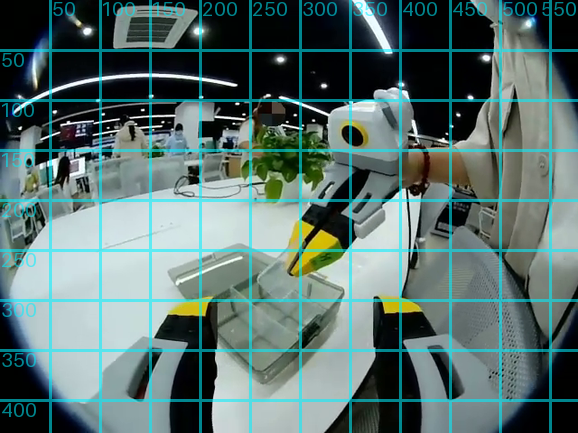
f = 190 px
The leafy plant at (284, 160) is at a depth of 68.8 cm.
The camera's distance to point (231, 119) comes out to 539.3 cm.
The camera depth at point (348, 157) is 18.5 cm.
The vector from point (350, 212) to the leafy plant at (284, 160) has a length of 56.9 cm.
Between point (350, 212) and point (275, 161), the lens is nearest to point (350, 212).
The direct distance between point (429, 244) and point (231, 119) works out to 620.1 cm.
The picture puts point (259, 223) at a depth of 56.5 cm.
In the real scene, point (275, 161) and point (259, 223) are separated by 25.8 cm, point to point.
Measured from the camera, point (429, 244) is 227.0 cm away.
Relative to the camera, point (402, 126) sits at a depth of 13.8 cm.
